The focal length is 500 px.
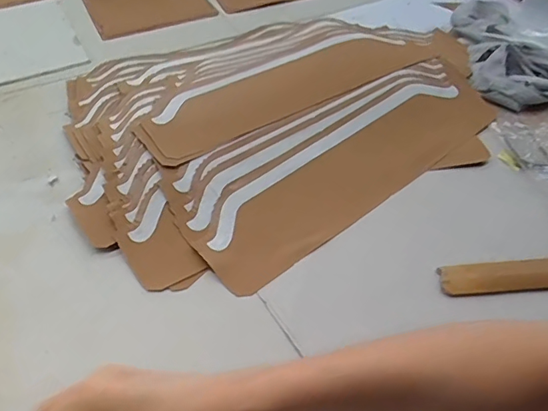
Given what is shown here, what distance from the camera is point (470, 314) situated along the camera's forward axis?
17.85 inches

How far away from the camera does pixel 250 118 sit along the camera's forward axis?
0.61 meters

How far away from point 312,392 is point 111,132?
1.198 feet

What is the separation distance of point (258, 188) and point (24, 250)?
0.23 m

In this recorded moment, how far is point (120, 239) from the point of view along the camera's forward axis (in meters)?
0.46

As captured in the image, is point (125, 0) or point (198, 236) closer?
point (198, 236)

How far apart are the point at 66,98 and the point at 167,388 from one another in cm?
45.3

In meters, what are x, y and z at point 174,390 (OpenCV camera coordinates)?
(-0.056, 0.103, 0.275)

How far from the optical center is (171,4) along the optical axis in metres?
0.78

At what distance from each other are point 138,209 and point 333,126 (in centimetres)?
24.4

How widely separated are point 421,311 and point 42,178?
40.4 cm

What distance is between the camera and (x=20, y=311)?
0.41 m

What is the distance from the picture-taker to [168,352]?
15.82 inches

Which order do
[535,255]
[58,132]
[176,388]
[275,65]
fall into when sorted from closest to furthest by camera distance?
[176,388]
[535,255]
[58,132]
[275,65]

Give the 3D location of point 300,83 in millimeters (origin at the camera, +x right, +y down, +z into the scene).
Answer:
(35, -162, 662)

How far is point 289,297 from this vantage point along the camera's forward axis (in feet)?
1.44

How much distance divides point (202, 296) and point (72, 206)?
16.7cm

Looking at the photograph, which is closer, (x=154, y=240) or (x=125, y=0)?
(x=154, y=240)

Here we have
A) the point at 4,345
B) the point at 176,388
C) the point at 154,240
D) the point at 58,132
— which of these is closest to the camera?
the point at 176,388

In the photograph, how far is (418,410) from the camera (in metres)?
0.32

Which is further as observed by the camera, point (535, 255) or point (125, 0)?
point (125, 0)

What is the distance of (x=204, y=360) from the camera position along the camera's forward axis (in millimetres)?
403

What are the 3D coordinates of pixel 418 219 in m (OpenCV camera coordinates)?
(0.146, 0.014, 0.518)
